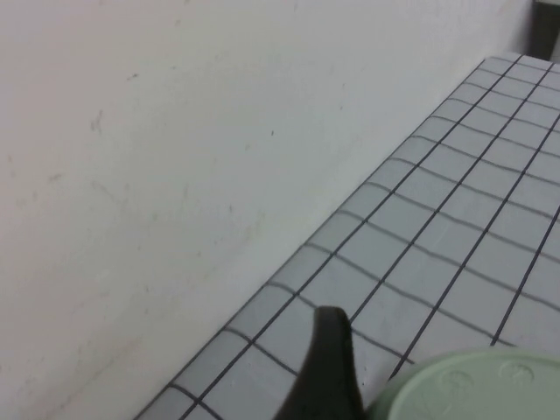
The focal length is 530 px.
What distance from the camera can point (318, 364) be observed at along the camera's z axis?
0.089 m

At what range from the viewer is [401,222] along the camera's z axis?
43.4 centimetres

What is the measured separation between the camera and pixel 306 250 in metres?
0.421

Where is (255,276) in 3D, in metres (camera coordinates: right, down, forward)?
(-0.020, 0.045, 0.388)

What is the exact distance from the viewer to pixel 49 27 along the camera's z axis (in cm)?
18.3

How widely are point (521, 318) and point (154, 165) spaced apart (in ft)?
0.830

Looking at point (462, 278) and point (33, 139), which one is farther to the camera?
point (462, 278)

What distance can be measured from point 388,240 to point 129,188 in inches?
9.25

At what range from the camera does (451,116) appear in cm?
58.9

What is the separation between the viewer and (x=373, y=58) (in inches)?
15.57

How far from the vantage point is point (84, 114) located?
0.210 meters

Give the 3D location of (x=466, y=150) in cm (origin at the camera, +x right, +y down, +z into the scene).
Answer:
(18.2, -6.5, 53.0)

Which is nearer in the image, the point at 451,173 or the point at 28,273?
the point at 28,273

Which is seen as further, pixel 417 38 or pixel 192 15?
pixel 417 38

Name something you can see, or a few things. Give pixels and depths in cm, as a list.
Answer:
- gridded table (456,220): 43.5 cm

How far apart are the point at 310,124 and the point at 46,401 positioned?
22.4cm

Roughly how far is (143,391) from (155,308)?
6.1cm

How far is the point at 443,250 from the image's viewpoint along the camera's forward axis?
0.407 metres
